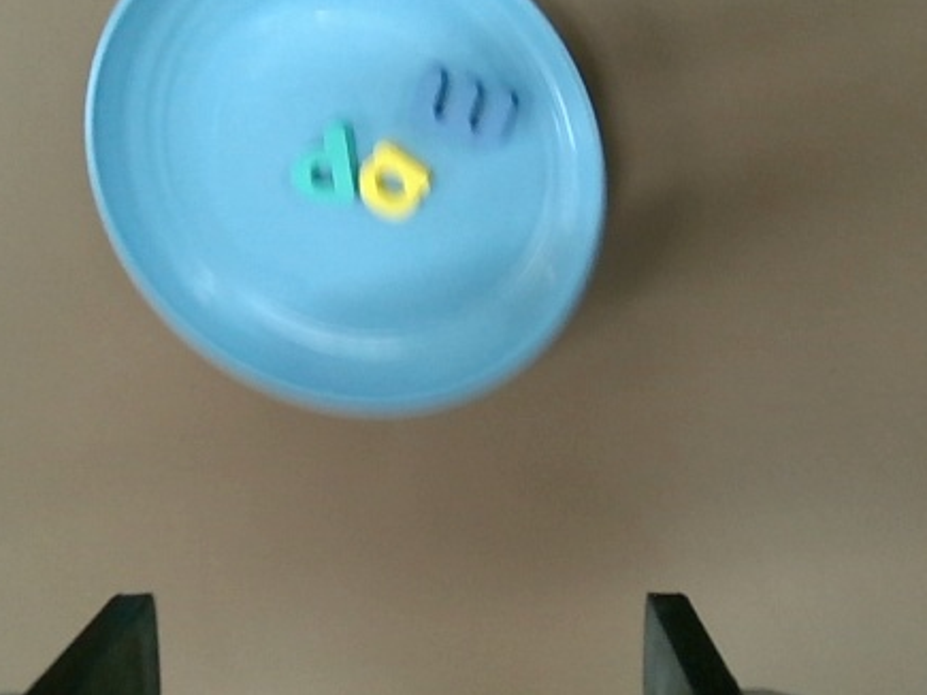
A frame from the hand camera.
do i go right to grab the blue plate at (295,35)?
[A] No [B] Yes
-> [A]
To aim at the blue plate, must I shift up or down in what my camera sees?
[A] down [B] up
-> [B]
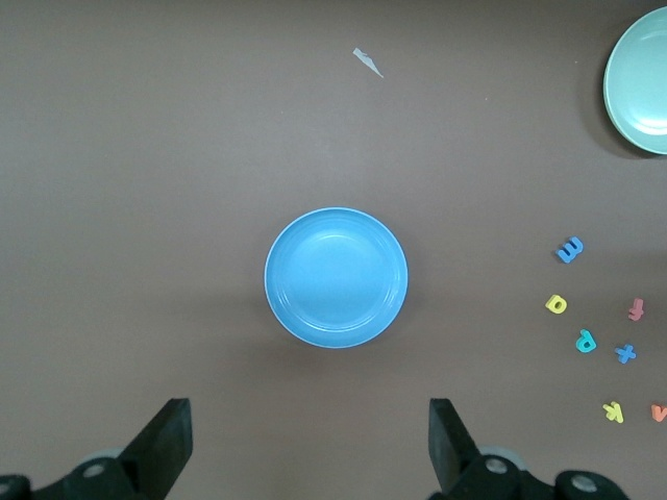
do i go right to grab the blue plate at (337,266)?
[A] Yes [B] No
-> [A]
